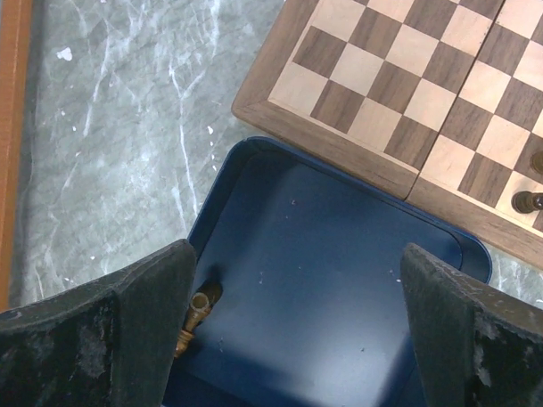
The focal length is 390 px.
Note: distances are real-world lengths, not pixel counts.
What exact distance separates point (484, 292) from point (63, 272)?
1.048 ft

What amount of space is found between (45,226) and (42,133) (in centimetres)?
7.6

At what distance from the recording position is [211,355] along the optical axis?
30.2 centimetres

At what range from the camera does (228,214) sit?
30.5 cm

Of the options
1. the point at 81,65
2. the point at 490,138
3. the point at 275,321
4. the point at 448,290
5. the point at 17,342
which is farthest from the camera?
the point at 81,65

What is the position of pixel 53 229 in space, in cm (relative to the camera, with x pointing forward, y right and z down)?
(32.5, -17.2, 2.1)

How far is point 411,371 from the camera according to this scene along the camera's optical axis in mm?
280

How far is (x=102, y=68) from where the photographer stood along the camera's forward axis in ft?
1.070

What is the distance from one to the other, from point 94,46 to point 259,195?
18.3 centimetres

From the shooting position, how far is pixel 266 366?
0.973 feet

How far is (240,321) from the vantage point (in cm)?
30.1

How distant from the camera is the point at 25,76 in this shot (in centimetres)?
33.4

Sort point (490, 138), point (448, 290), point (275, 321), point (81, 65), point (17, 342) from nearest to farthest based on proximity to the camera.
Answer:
point (17, 342)
point (448, 290)
point (490, 138)
point (275, 321)
point (81, 65)

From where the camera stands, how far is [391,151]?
26.8cm

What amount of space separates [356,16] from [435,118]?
0.095 metres

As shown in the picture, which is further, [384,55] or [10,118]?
[10,118]

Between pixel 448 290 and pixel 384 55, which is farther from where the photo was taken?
pixel 384 55

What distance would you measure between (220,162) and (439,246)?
0.181 metres

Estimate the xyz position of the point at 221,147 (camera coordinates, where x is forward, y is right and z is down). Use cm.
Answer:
(31.1, -3.8, -4.4)

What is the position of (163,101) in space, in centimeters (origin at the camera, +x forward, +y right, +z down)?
(31.8, -8.5, -8.2)

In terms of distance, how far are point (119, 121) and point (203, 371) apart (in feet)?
0.685

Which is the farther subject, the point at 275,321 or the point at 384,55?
the point at 275,321

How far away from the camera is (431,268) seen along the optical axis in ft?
0.354
